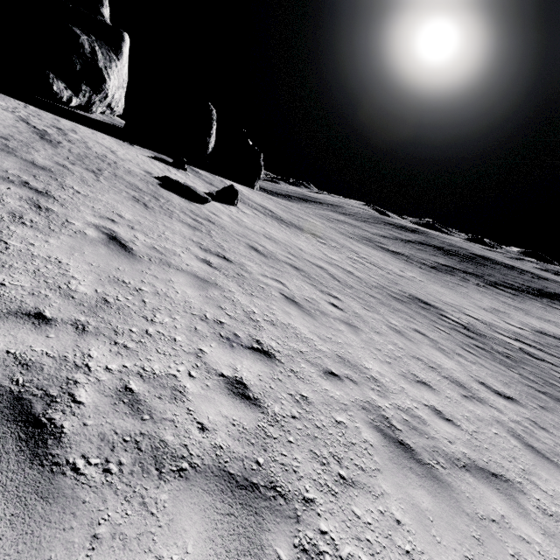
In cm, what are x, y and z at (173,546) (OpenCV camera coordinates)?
(-69, 173, 182)

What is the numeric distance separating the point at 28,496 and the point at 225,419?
1.55 m

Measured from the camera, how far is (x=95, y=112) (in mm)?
2594

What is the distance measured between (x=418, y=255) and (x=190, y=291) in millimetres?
41604

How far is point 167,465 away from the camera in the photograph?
224cm

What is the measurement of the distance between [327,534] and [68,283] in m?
4.06

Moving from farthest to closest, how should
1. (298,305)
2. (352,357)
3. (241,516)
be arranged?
(298,305) > (352,357) > (241,516)

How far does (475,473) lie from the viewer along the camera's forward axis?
4.11m

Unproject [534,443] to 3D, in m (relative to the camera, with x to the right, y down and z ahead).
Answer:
(5.51, 3.54, 6.07)

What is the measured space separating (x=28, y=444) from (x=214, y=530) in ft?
4.72

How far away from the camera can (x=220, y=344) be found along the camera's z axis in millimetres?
4098

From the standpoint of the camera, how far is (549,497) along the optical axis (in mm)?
4414

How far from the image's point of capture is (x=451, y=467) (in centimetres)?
399

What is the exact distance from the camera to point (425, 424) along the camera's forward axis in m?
4.73

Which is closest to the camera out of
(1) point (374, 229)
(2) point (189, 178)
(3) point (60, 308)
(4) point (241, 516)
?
(4) point (241, 516)

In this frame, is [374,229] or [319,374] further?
[374,229]

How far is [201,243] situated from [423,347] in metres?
7.63

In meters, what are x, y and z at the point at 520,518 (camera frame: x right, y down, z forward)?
(3.14, 3.12, 3.67)

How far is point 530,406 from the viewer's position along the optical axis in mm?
8227

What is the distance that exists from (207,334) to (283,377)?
129 centimetres

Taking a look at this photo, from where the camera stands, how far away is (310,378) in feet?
14.5

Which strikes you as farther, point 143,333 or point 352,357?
point 352,357

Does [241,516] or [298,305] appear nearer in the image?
[241,516]
